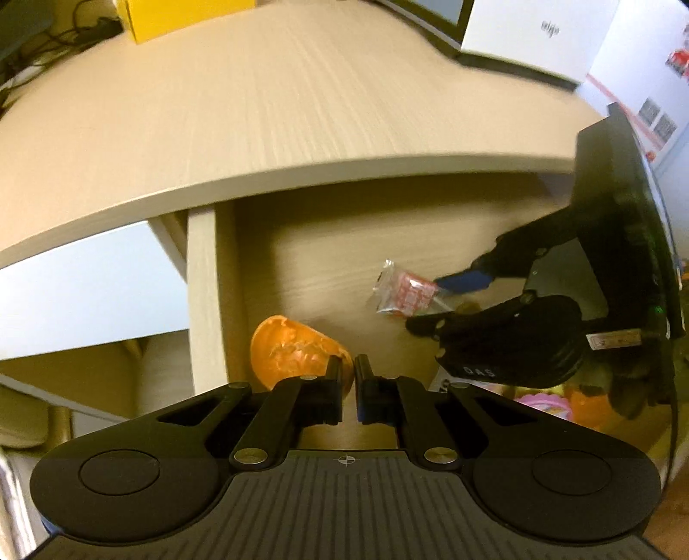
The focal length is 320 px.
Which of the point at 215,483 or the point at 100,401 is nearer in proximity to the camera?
the point at 215,483

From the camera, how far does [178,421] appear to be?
0.232 feet

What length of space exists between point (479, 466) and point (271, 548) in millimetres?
42

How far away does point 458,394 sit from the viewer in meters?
0.085

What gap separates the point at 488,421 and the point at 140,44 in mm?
571

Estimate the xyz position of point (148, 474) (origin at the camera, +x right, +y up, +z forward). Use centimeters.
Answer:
(-4.0, -3.8, 4.6)

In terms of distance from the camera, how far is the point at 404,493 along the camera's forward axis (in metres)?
0.049

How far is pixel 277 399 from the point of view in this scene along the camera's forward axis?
8.4cm

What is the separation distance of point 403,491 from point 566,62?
38.5 cm

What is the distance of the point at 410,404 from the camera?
0.082 metres

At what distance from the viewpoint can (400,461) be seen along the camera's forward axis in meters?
0.058

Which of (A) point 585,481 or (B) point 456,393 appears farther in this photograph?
(B) point 456,393

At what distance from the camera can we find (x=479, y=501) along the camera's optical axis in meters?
0.044

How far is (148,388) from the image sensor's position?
799 millimetres

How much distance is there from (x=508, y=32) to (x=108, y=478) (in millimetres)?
368

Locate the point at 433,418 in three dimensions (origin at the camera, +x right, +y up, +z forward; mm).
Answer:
(21, -34, 73)

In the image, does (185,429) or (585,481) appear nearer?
(585,481)

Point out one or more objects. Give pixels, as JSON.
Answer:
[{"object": "open wooden drawer", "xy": [301, 258]}, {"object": "crinkled orange packet", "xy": [293, 349]}]
